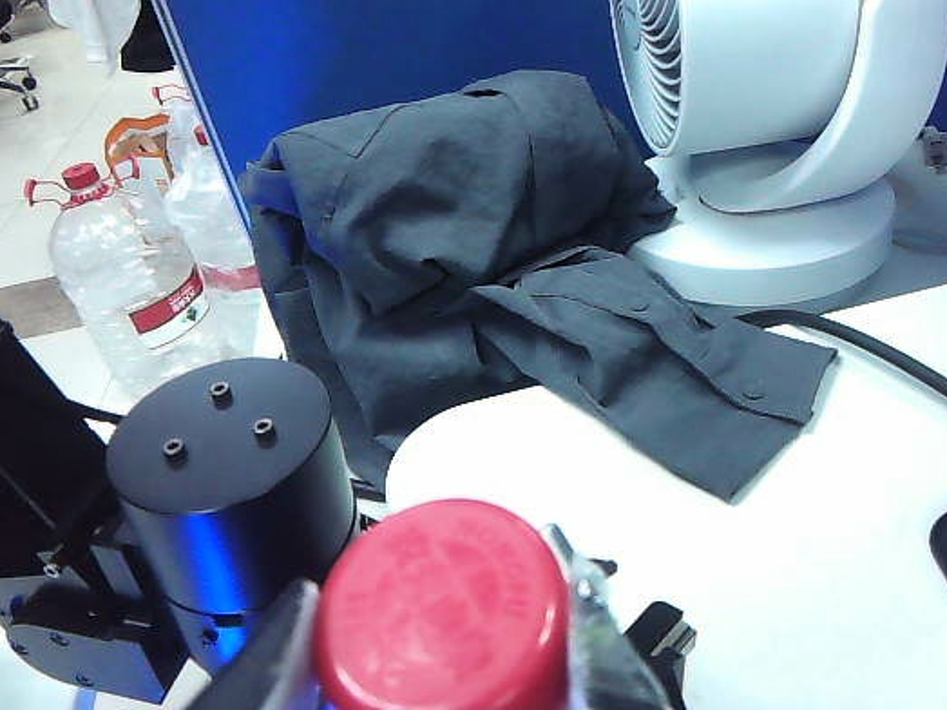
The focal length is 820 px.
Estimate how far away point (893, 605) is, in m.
0.332
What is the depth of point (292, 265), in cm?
51.1
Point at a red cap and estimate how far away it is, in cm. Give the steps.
Position in the image: (444, 605)
Opposite edges: (321, 604), (569, 604)
Apparent span = 569 - 321 = 248 px
Real span: about 2.7 cm
Distance from the camera = focal length * real span / apparent span = 820 * 2.7 / 248 = 8.9 cm
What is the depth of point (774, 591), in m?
0.345
